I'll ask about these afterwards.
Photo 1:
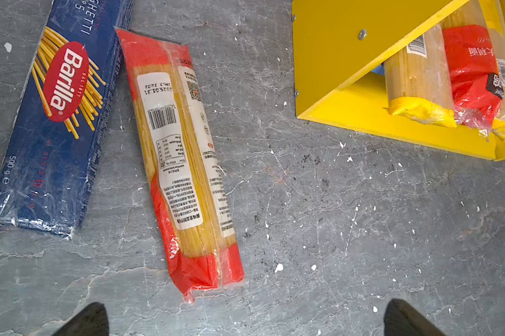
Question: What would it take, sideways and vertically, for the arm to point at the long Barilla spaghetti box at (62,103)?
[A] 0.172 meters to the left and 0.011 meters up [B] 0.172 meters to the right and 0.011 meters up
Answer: A

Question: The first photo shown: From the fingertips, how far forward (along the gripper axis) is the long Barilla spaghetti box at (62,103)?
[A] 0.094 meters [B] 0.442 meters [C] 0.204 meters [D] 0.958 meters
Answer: C

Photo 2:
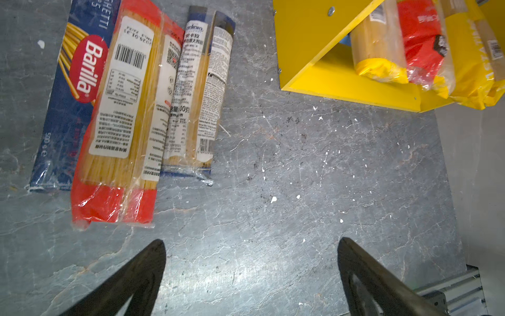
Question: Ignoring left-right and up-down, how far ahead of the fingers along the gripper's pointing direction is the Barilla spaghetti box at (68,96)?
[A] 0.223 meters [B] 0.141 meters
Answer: B

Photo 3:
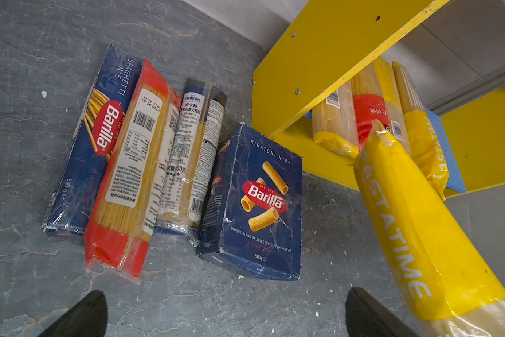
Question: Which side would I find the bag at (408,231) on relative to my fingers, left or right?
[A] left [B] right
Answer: B

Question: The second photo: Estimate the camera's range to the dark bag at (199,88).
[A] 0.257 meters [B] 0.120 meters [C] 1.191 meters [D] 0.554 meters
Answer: A

